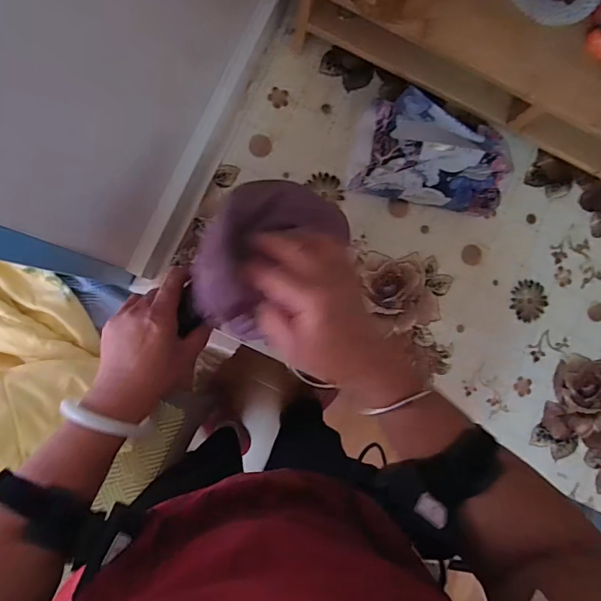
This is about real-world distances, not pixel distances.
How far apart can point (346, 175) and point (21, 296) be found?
47.9 centimetres

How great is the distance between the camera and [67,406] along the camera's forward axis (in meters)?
0.361

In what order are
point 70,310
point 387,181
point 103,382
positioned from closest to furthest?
point 103,382
point 387,181
point 70,310

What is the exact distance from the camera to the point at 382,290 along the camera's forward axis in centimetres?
53.0

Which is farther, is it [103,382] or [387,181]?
[387,181]

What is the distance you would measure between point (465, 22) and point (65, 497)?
21.94 inches

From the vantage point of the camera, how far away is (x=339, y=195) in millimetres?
529

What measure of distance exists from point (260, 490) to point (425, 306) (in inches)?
11.07

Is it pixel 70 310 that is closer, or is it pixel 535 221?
pixel 535 221

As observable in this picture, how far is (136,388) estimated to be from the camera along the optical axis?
1.225 feet

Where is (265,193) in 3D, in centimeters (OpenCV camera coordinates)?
(-2.9, -8.8, 36.4)

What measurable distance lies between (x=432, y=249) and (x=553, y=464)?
1.014 ft

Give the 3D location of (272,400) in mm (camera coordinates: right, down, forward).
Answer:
(-78, 280, 1248)

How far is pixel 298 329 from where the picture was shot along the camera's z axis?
1.080 feet

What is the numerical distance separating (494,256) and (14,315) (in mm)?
647

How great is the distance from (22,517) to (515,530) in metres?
0.338

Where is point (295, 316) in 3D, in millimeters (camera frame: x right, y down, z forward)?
(-4, 12, 326)

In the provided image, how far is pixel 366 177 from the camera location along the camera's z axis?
1.599 feet

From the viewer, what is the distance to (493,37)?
43.8cm

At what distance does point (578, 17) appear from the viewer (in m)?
0.429

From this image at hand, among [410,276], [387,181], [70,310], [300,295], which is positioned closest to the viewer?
[300,295]

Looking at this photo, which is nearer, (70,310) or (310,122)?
(310,122)

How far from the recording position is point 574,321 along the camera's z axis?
559 mm
